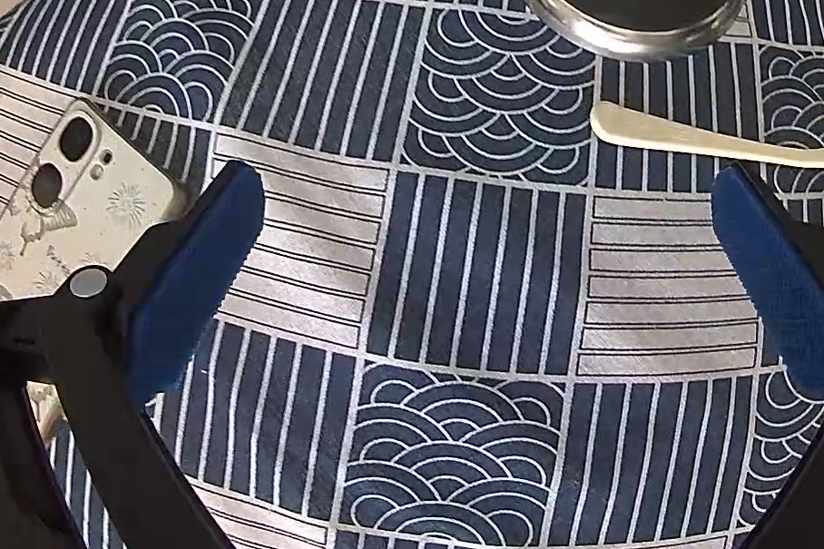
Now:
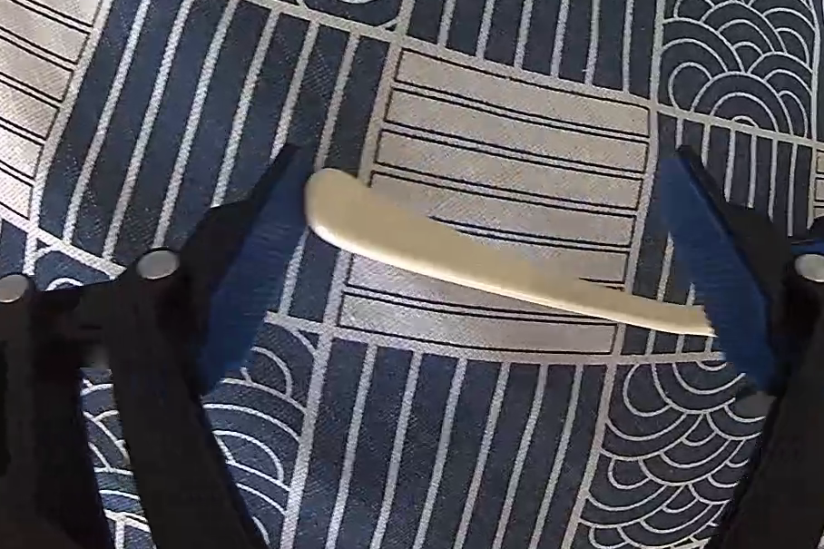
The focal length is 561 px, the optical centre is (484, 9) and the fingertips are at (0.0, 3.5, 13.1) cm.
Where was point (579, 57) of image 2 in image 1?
[708, 175]
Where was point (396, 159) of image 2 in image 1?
[602, 265]
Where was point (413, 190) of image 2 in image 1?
[616, 283]
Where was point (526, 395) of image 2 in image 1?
[701, 402]
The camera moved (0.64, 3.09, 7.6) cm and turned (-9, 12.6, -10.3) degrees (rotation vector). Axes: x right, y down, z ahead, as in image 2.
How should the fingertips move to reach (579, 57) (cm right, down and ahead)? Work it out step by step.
In image 1: (708, 175)
Lens distortion: too large to triangulate
Depth by eye ≈ 15.4 cm
Right of the camera = (x - centre x) * depth / focal length = (579 - 484) * 15.4 / 561 = 2.6 cm
Down from the camera = (y - centre y) * depth / focal length = (57 - 9) * 15.4 / 561 = 1.3 cm
From the fingertips = (right, down, depth) - fingertips = (2.6, 1.3, 15.4) - (0.0, 3.5, 13.1) = (2.6, -2.2, 2.3) cm
Between the fingers? no
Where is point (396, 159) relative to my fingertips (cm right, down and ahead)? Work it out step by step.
In image 1: (602, 265)
Lens distortion: too large to triangulate
Depth by eye ≈ 12.9 cm
Right of the camera ≈ -2.1 cm
Down from the camera ≈ 3.6 cm
From the fingertips = (right, down, depth) - fingertips = (-2.1, 3.6, 12.9) - (0.0, 3.5, 13.1) = (-2.1, 0.1, -0.2) cm
Between the fingers? maybe
